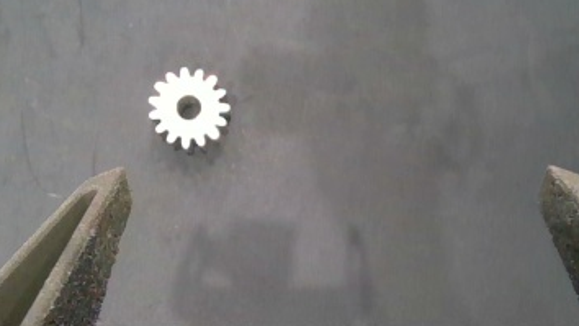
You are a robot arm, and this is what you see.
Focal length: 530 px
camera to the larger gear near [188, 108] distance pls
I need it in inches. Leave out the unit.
13.7

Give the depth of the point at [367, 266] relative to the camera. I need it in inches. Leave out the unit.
14.3

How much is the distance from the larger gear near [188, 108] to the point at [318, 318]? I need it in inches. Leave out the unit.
6.5

